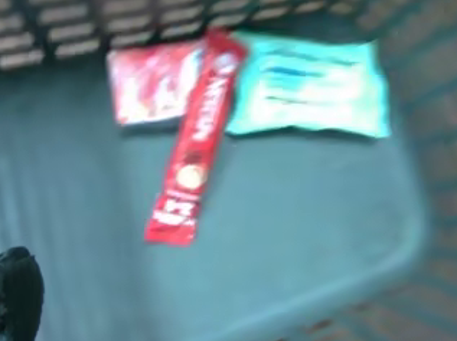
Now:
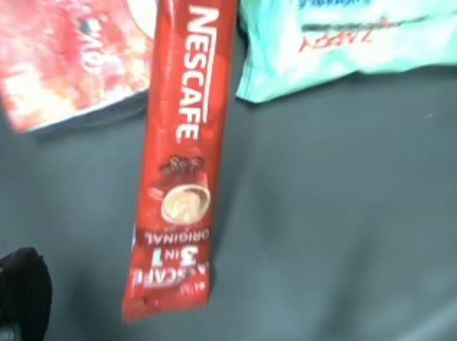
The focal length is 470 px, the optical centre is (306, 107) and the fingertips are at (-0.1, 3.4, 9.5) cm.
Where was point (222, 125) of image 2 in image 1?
[216, 138]
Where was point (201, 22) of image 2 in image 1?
[215, 85]
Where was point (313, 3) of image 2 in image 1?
[272, 86]
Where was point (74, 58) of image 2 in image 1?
[152, 93]
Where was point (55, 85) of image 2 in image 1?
[141, 104]
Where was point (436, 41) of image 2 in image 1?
[337, 116]
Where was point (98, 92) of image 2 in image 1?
[160, 111]
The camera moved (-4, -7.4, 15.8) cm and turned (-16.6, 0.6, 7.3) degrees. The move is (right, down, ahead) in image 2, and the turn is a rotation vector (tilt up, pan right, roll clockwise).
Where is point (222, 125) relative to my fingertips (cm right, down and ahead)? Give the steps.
Same point in image 1: (216, 138)
Lens distortion: small
Corrected for the turn = (216, 138) rotated by (16.6, -0.6, -7.3) degrees = (205, 12)
Disparity in y = 12 - 125 = -113 px
Pixels from centre = 12 - 107 = -95 px
Depth = (focal length · move down - pixels from centre · move ahead) / disparity = (470 · (-7.4) - (-95) · 15.8) / (-113) = (-3478 - (-1501)) / (-113) = -1977 / (-113) = 17.5 cm
Right of the camera = (x - centre x) · depth / focal length = (222 - 306) · 17.5 / 470 = -3.1 cm
Down from the camera = (y - centre y) · depth / focal length = (125 - 107) · 17.5 / 470 = 0.7 cm
Offset = (right, down, depth) - fingertips = (-3.1, 0.7, 17.5) - (-0.1, 3.4, 9.5) = (-3.0, -2.7, 8.0) cm
If I closed now, would that point be between the fingertips? no
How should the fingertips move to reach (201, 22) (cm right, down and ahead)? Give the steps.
Same point in image 1: (215, 85)
Lens distortion: small
Corrected for the turn = (215, 85) rotated by (16.6, -0.6, -7.3) degrees = (194, -44)
Disparity in y = -44 - 22 = -66 px
Pixels from centre = -44 - 107 = -151 px
Depth = (focal length · move down - pixels from centre · move ahead) / disparity = (470 · (-7.4) - (-151) · 15.8) / (-66) = (-3478 - (-2385.8)) / (-66) = -1092.2 / (-66) = 16.5 cm
Right of the camera = (x - centre x) · depth / focal length = (201 - 306) · 16.5 / 470 = -3.7 cm
Down from the camera = (y - centre y) · depth / focal length = (22 - 107) · 16.5 / 470 = -3.0 cm
Offset = (right, down, depth) - fingertips = (-3.7, -3.0, 16.5) - (-0.1, 3.4, 9.5) = (-3.6, -6.4, 7.0) cm
If I closed now, would that point be between the fingertips? no
